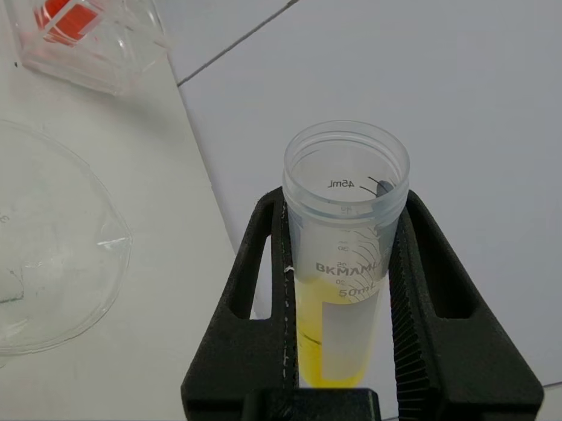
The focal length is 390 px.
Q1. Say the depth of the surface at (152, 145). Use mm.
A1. It's about 370 millimeters away.

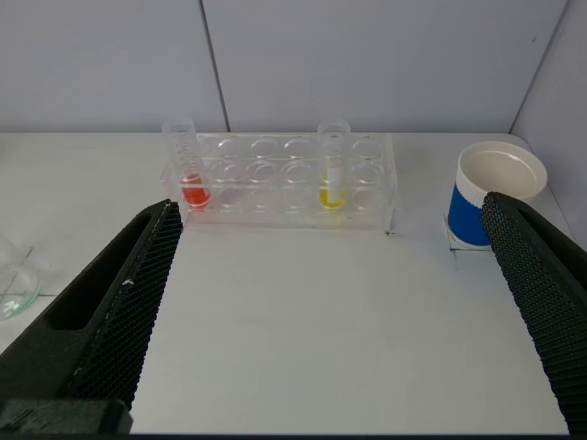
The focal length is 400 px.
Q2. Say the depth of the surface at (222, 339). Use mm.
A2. It's about 366 millimeters away.

